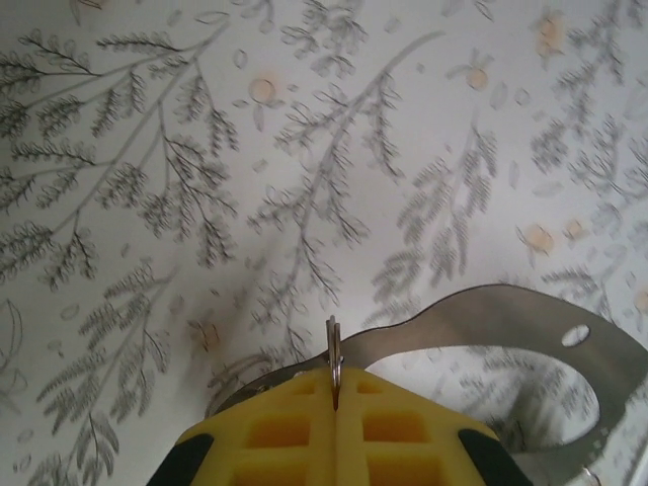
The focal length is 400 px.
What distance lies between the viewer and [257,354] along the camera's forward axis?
15.6 cm

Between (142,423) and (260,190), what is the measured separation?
100mm

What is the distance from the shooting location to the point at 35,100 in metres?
0.134

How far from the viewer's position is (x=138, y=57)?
5.48 inches

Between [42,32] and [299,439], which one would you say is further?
[42,32]

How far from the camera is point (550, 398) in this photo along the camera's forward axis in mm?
184

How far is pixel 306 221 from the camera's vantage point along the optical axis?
155 mm

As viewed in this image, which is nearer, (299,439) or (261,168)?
(299,439)

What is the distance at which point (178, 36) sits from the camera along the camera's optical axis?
0.464ft

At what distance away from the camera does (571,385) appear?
0.186 metres

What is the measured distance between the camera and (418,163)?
0.533 ft

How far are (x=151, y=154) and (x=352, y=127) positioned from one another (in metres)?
0.077

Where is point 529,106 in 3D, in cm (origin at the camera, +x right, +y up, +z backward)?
(8.8, 6.0, -17.0)

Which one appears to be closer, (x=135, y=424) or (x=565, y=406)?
(x=135, y=424)

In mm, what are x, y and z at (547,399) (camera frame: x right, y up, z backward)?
(103, -73, -184)

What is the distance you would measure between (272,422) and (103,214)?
0.354 ft

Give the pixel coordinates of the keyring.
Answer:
[476, 309]

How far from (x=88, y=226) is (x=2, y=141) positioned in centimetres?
3.9
